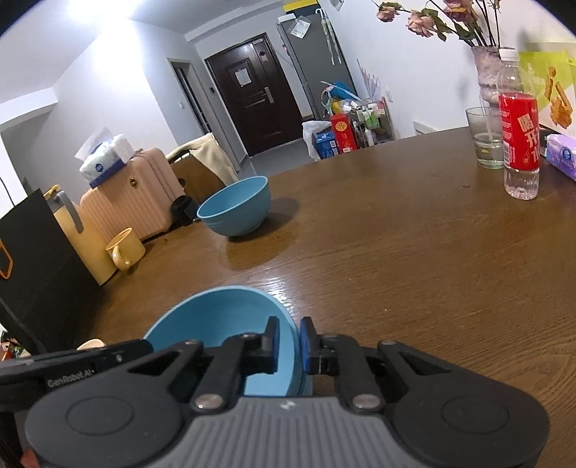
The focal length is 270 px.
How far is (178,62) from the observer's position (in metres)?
2.916

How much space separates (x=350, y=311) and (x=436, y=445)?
244 mm

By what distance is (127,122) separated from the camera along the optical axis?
238.1 centimetres

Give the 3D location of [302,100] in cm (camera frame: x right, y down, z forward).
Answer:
(24.2, -292.8, 430.4)

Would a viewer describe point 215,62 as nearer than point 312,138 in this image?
No

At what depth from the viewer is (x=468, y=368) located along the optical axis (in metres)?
0.175

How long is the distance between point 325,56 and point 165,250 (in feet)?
9.828

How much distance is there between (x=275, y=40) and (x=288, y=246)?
16.443 feet

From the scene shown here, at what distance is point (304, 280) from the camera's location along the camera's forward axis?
1.136ft

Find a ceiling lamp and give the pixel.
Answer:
(90, 11)

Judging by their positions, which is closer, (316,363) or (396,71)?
(316,363)

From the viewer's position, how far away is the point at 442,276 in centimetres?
26.2

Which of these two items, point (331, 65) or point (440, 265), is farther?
point (331, 65)

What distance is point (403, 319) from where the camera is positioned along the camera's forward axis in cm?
24.3

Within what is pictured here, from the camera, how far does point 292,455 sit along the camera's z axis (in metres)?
0.040

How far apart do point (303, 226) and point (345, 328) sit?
0.761 feet

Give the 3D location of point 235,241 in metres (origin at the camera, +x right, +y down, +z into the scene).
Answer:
(-0.104, -0.035, 0.510)

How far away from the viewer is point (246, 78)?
4.041 metres
